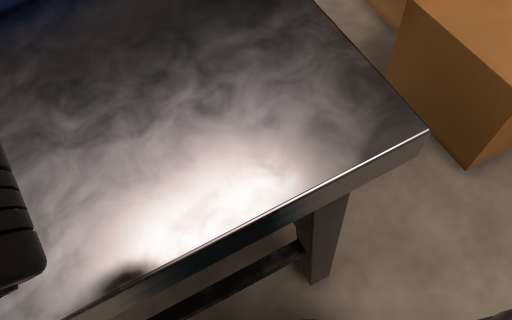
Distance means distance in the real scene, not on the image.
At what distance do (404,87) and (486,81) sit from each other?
37.0 cm

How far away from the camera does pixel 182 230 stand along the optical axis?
1.194ft

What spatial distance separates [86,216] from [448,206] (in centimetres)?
114.0

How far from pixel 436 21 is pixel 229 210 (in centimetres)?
97.3

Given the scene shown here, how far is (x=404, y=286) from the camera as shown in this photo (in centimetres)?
110.2

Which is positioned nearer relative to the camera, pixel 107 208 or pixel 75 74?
pixel 107 208

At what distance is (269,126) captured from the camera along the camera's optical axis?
1.342ft

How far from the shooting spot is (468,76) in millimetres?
1034

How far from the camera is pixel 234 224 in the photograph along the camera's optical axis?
36.0 cm

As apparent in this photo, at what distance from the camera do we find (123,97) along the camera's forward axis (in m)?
0.46

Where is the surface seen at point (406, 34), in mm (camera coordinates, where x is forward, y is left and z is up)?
(1197, -483, 403)

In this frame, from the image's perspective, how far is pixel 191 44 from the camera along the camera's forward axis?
48.4 cm

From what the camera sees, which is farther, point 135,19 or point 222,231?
point 135,19

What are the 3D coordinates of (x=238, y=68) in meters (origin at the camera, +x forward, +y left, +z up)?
(0.454, 0.021, 0.112)

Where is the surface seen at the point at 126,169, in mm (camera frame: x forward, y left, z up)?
(405, 141, -10)

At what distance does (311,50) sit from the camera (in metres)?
0.45

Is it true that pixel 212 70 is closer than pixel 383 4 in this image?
Yes

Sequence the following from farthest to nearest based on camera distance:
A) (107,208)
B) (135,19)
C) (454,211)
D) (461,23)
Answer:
(454,211) → (461,23) → (135,19) → (107,208)

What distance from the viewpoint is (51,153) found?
1.403 ft

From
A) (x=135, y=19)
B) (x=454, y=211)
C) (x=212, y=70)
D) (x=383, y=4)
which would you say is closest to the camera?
(x=212, y=70)

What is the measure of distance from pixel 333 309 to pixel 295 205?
84.4 cm

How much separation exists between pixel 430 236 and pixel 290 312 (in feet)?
1.62

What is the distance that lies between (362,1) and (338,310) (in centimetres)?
132.2
